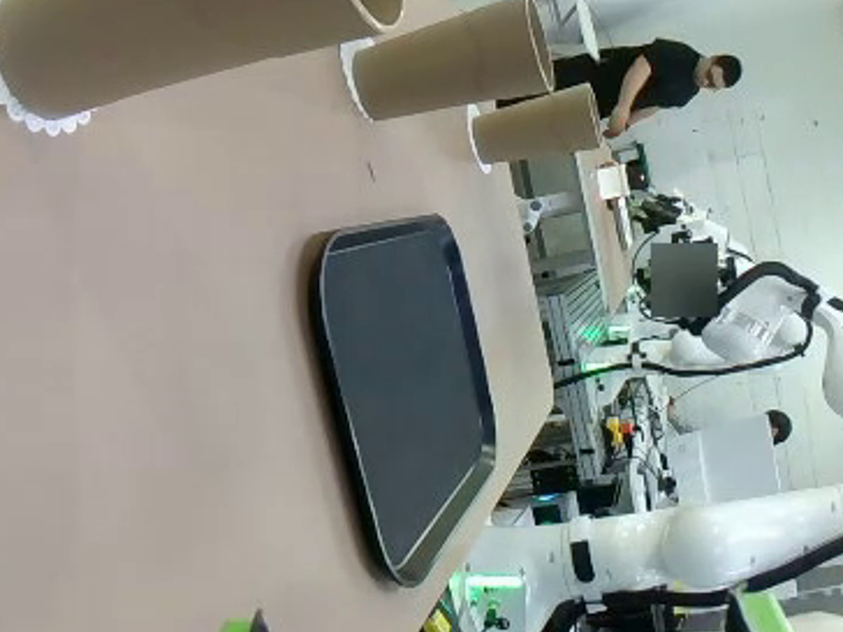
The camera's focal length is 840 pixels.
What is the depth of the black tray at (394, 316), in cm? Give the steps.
Real size ≈ 27.1 cm
Edge pixels: (373, 229), (442, 545)
Apparent size = √((442 - 373)² + (545 - 229)²) = 323 px
Depth = focal length · real size / apparent size = 840 · 27.1 / 323 = 70.5 cm
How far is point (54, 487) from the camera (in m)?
0.295
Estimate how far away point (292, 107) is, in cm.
56.4
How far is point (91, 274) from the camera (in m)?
0.336
